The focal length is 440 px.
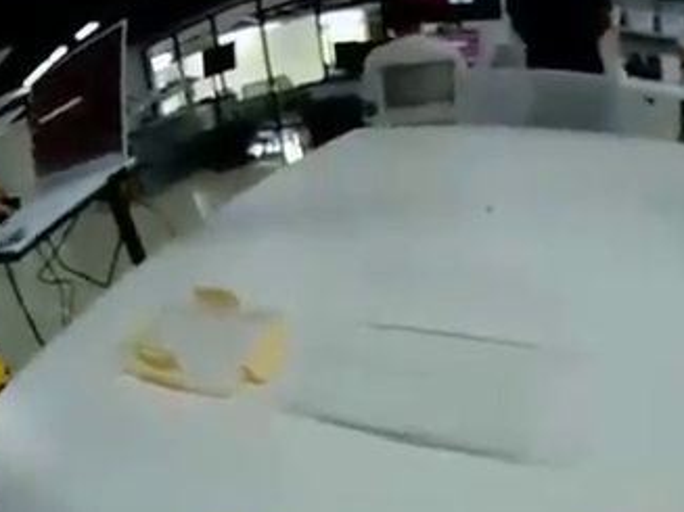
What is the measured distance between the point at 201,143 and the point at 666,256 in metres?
5.375

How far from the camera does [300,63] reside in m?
5.480

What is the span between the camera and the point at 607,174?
648 millimetres

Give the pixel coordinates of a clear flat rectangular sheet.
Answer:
[442,387]

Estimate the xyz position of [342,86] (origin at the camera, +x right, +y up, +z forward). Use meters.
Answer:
(-0.060, 1.879, 4.663)

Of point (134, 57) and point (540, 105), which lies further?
point (134, 57)

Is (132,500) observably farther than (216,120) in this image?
No

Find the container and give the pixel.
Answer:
(212,343)

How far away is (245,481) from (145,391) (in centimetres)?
16.2

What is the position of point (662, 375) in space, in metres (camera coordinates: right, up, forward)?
(0.230, -0.078, 0.251)

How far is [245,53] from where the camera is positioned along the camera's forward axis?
5.466 meters

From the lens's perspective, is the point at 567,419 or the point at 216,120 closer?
the point at 567,419

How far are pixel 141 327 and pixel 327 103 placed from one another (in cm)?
447.8

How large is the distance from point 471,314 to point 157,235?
3.394 meters

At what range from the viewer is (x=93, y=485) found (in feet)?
0.891

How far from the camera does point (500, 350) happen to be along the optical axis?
31.6 centimetres

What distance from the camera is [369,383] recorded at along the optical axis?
31.4cm

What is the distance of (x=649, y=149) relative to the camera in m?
0.787

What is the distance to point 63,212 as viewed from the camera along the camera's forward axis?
551 millimetres
